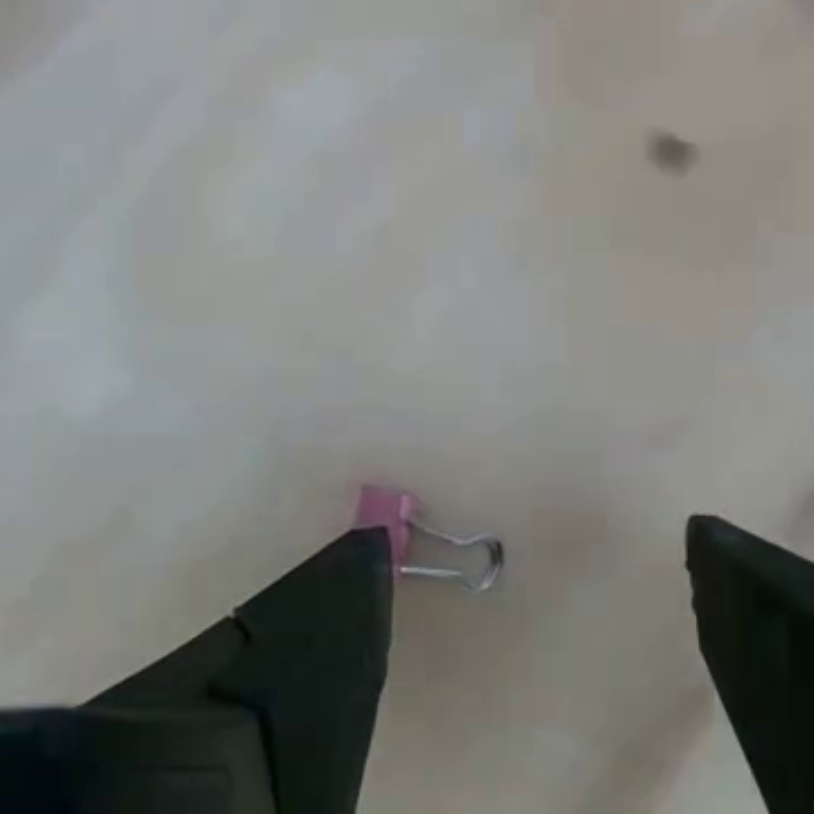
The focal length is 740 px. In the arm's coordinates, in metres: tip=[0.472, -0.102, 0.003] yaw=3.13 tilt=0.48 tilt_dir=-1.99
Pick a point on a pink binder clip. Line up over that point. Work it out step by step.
Pink binder clip: pixel (387, 509)
Spot straight below the gripper: (519, 538)
Gap right in the image ≈ -0.021 m
Gap up in the image ≈ 0.005 m
Image right, in the arm's axes = (cos(yaw), sin(yaw)) = (cos(3.13), sin(3.13)) = (-1.000, 0.012)
Image up, in the arm's axes = (-sin(yaw), cos(yaw)) = (-0.012, -1.000)
Move = gap right × image right + gap up × image up = -0.021 × (-1.000, 0.012) + 0.005 × (-0.012, -1.000) = (0.021, -0.005) m
New position = tip + move = (0.472, -0.102) + (0.021, -0.005) = (0.493, -0.107) m
Distance to move = √(0.021² + (-0.005)²) = 0.022 m
Lined up already (within 0.02 m)? 0.022 ≥ 0.02, so no
